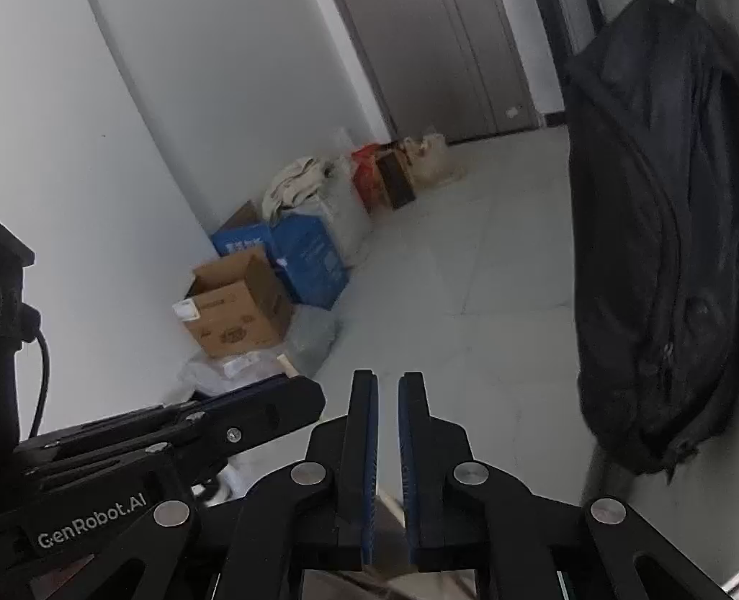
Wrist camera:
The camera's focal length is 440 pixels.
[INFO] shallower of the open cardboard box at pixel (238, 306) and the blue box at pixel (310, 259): the open cardboard box
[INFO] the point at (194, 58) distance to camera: 133 cm
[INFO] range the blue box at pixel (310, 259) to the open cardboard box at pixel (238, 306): 34 cm
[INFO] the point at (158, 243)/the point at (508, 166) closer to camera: the point at (158, 243)
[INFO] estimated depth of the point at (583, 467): 73 cm
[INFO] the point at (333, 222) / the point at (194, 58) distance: 80 cm
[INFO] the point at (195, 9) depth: 131 cm
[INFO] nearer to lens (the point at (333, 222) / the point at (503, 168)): the point at (333, 222)
